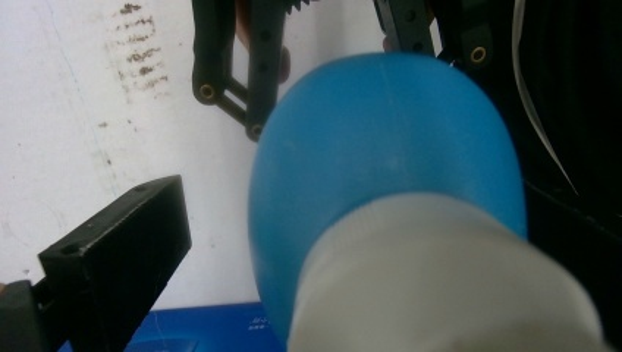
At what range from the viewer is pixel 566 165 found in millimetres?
347

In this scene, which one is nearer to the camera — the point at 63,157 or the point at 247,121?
the point at 247,121

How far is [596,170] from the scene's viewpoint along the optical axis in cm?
33.4

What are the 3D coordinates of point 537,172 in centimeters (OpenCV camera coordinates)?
(26.0, -0.5, 36.3)

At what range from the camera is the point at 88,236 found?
0.06m

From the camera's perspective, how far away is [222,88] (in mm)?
111

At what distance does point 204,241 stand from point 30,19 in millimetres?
221

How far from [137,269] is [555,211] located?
9.9 cm

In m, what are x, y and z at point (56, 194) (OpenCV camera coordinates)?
(-0.229, 0.016, 0.283)

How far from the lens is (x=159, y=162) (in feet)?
0.89

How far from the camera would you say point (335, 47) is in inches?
9.57

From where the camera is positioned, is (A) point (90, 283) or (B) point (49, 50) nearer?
(A) point (90, 283)

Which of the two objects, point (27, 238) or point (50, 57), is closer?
point (50, 57)

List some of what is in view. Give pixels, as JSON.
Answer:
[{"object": "pale cap", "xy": [440, 286]}, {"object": "bottle", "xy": [382, 162]}]

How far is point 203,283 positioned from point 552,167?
39.6cm

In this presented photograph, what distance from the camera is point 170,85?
0.26m

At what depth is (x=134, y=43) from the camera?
24.7 centimetres

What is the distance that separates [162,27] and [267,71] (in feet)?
0.61
